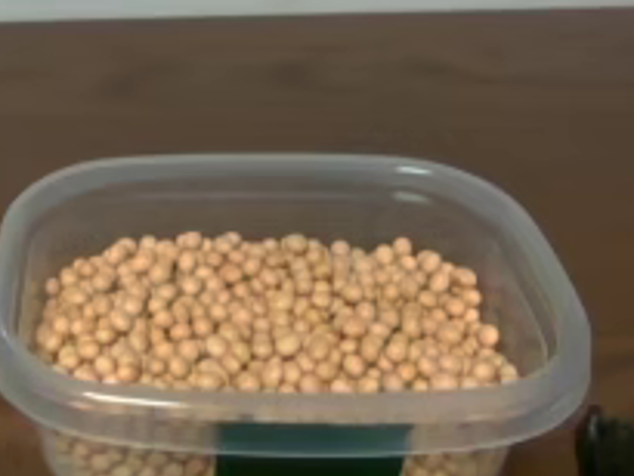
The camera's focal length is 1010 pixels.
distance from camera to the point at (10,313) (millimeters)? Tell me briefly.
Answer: The estimated depth of the point at (10,313) from the camera is 268 millimeters.
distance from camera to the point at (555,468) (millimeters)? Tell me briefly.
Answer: The estimated depth of the point at (555,468) from the camera is 342 millimeters.
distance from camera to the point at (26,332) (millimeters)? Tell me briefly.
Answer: The estimated depth of the point at (26,332) from the camera is 275 millimeters.
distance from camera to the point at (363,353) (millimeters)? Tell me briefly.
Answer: The estimated depth of the point at (363,353) from the camera is 295 millimeters.
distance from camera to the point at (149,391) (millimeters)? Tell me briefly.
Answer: The estimated depth of the point at (149,391) from the camera is 248 millimeters.
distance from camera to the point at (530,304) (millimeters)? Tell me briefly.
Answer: The estimated depth of the point at (530,304) from the camera is 300 millimeters.
